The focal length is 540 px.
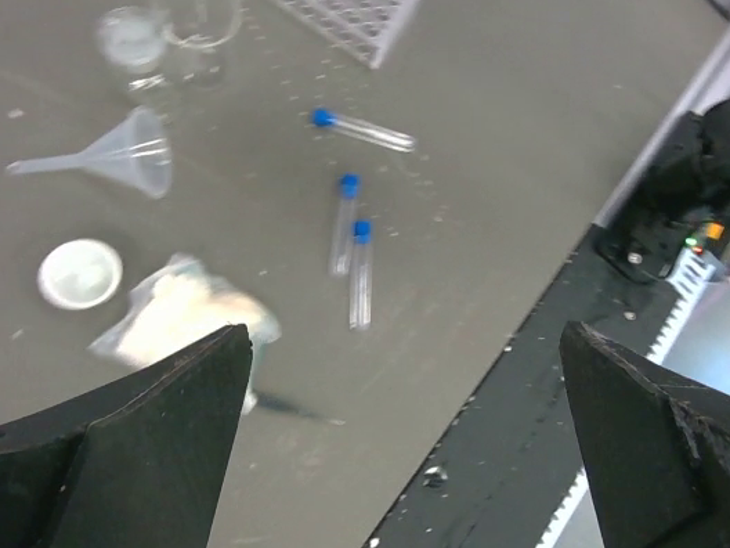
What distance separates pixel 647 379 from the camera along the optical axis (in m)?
0.096

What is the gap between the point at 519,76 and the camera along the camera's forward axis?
50.5 centimetres

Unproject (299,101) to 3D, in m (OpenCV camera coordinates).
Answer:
(-0.054, -0.144, 0.454)

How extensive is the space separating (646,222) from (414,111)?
0.243 meters

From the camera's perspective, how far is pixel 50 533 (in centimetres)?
7.1

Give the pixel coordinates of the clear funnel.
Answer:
[123, 155]

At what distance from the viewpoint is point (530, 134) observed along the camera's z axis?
1.628 feet

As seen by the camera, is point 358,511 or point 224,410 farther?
point 358,511

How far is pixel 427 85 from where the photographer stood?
48.2cm

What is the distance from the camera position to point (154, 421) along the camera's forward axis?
97 millimetres

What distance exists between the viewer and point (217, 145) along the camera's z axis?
0.433 m

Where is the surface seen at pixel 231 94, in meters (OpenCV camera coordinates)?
(-0.108, -0.145, 0.442)

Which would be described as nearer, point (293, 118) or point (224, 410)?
point (224, 410)

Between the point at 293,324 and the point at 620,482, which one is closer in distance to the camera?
the point at 620,482

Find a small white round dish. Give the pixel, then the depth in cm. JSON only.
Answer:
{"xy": [80, 273], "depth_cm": 36.6}

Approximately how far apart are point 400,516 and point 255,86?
0.361 m

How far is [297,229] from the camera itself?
17.15 inches

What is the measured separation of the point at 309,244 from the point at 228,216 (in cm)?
6.5

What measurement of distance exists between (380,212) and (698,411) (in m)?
0.381
